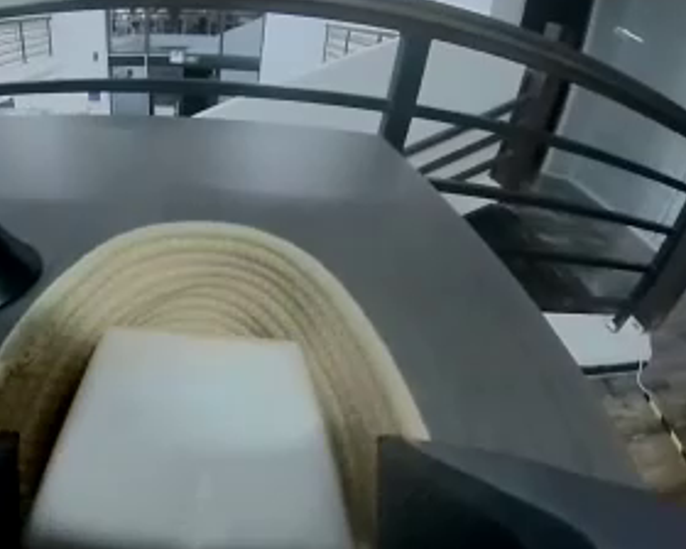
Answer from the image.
Operator: how far away is pixel [25, 292] from the camera in this shot
No need to be exact.
Robot: 8 inches
Operator: How much distance separates the camera from pixel [439, 341]? No need to be exact.
Robot: 12 inches
Operator: Say the depth of pixel [461, 226]. No need to be exact.
Robot: 20 inches
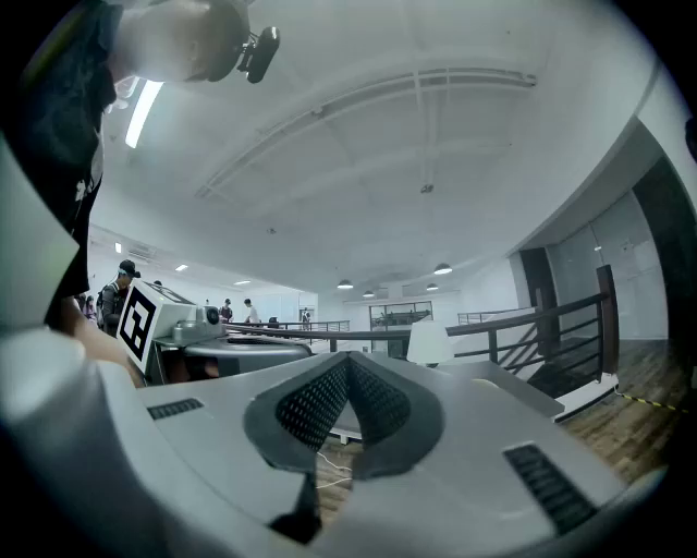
Operator: how far away is pixel [253, 209] from the camera in this shot
No need to be exact.
Robot: 131 inches
Operator: How much distance separates the camera from pixel [441, 311]? No need to be exact.
Robot: 259 inches
Operator: Say the depth of pixel [419, 286]. No need to be exact.
Robot: 271 inches
